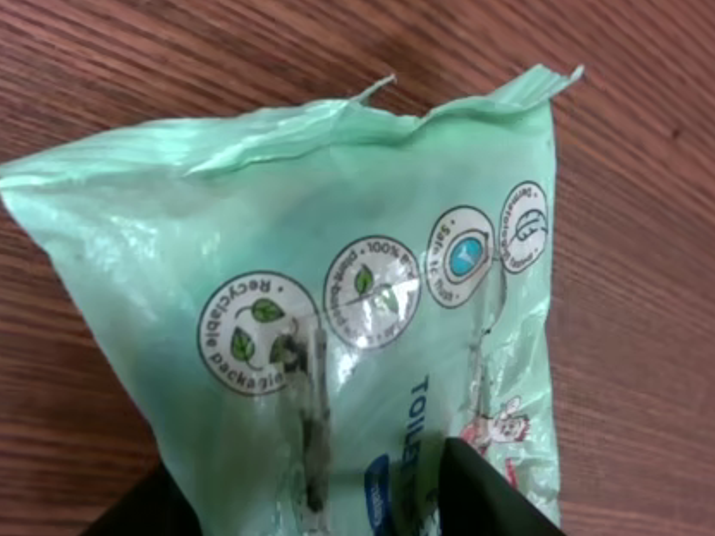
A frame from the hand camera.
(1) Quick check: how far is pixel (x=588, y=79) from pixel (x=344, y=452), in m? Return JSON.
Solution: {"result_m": 0.098}
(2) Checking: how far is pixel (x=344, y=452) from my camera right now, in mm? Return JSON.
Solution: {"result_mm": 78}
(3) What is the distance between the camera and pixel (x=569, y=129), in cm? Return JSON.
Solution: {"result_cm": 12.6}
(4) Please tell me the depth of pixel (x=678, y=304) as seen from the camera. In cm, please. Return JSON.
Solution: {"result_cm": 15.7}
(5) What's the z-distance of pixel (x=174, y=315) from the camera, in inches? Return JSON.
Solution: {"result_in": 2.7}
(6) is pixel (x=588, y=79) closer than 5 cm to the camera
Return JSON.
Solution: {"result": false}
